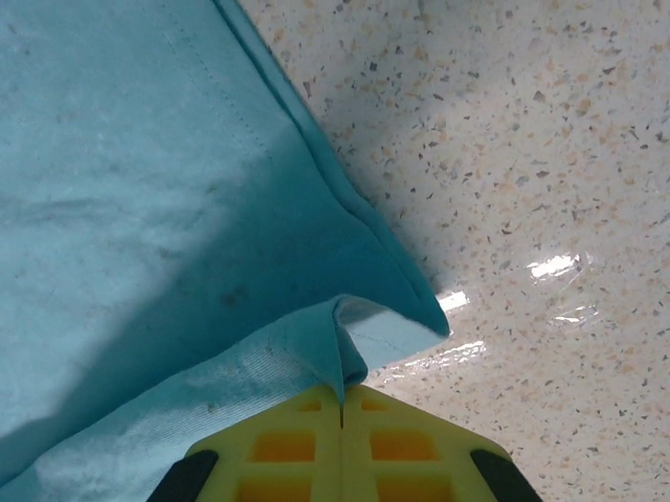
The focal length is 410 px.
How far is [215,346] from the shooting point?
0.582ft

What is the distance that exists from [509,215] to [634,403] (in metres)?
0.10

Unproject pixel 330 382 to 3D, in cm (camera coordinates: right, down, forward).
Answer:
(-0.1, 2.8, 8.9)

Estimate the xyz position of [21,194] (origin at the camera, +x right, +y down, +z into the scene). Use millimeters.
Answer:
(-123, -24, 158)

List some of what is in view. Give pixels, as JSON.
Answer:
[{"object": "t-shirt", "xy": [345, 356]}]

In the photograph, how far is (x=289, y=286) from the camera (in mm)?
161

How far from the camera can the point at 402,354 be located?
0.554 ft

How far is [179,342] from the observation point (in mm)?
179

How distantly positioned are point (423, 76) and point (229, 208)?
0.08 m

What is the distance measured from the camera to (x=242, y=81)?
0.13 meters

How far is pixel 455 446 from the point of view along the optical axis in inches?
2.51

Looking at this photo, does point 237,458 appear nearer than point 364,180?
Yes

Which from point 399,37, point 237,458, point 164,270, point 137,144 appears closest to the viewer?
point 237,458

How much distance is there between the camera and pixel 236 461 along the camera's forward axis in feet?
0.20

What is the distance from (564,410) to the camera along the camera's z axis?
0.566 ft

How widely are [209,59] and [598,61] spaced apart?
11.9 centimetres

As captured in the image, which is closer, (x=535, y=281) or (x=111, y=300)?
(x=535, y=281)

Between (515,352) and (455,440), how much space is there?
0.11 meters
